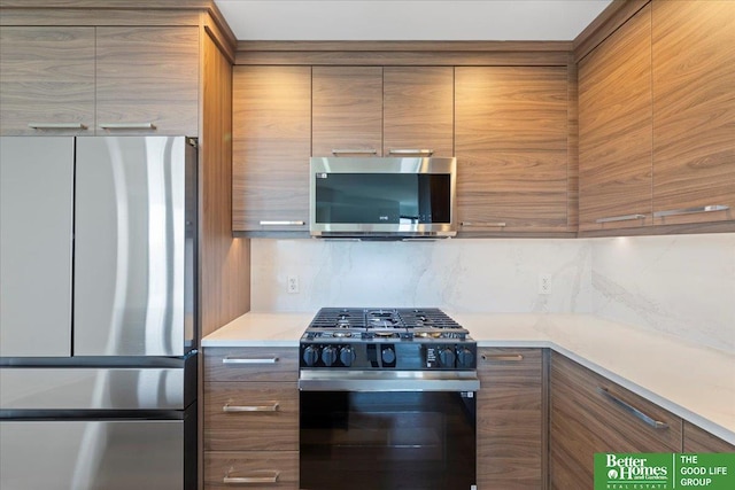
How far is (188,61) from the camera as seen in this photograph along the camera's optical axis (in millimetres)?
1798

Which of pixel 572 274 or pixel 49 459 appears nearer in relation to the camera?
pixel 49 459

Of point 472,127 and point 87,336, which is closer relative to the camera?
point 87,336

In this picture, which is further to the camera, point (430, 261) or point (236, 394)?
point (430, 261)

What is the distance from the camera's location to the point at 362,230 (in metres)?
2.09

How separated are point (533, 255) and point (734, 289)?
3.28 ft

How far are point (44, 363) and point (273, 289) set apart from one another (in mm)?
1113

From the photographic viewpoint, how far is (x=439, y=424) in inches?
69.9

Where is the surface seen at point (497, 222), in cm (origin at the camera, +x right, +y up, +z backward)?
(68, 12, -220)

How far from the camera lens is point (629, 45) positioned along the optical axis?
174 cm

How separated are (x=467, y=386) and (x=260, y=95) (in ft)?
5.70

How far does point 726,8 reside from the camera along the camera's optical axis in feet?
4.12

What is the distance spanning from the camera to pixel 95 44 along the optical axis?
179cm

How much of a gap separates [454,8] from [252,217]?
137 cm

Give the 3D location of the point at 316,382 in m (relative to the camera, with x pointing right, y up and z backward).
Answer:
(-0.21, -0.58, -1.76)

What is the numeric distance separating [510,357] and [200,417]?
1354 mm

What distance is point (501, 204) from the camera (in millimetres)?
2197

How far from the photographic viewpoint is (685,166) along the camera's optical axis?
1.41 m

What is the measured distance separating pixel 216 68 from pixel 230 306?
1.16 meters

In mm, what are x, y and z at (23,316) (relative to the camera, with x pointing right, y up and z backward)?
(-1387, -287, -1689)

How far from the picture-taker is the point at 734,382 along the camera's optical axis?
123 centimetres
